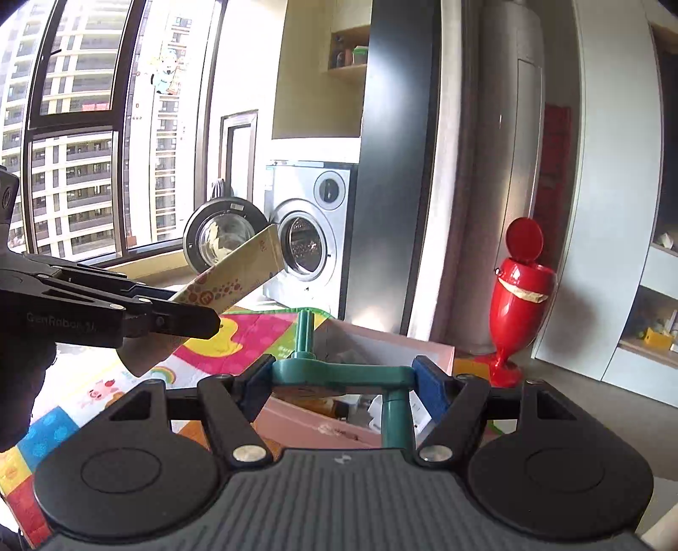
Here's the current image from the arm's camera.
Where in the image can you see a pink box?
<360, 407>
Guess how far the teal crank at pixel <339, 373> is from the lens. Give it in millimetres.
118 mm
